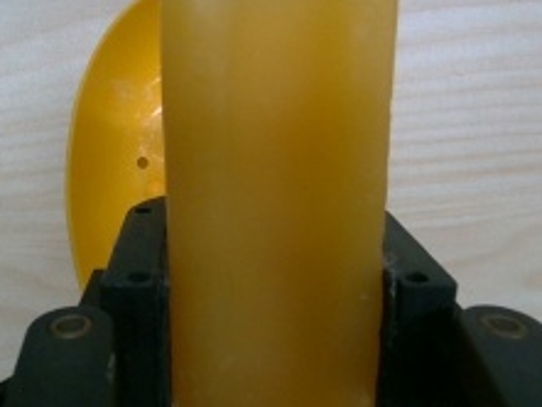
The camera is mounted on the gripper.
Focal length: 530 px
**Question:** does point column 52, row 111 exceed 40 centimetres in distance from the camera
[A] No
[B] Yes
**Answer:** [A] No

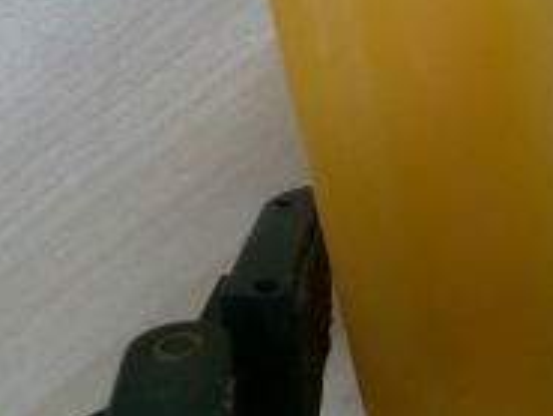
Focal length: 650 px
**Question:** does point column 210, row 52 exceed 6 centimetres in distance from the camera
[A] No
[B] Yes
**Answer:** [B] Yes

